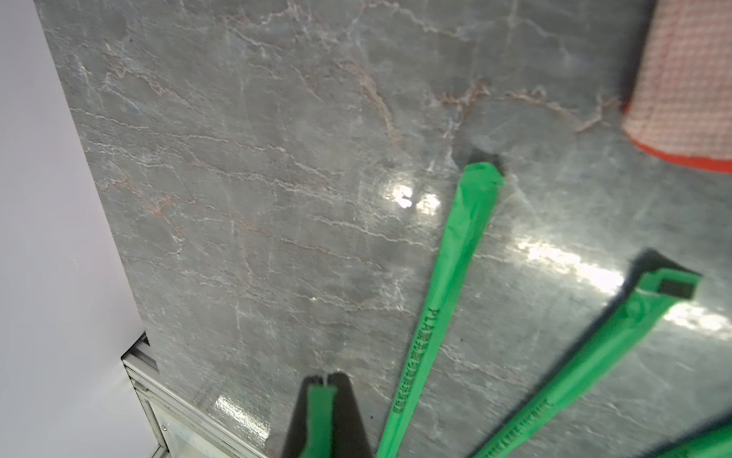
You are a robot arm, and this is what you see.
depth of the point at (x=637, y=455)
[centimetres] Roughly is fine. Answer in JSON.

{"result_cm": 17}

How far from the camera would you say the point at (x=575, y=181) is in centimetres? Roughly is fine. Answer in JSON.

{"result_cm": 11}

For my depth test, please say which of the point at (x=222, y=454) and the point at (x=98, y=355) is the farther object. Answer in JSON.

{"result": "point at (x=222, y=454)"}

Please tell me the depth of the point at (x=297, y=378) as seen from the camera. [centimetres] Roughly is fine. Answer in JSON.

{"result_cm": 25}

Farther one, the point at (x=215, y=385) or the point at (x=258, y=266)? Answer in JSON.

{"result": "point at (x=215, y=385)"}

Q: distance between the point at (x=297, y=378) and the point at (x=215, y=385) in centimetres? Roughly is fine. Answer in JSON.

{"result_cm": 13}

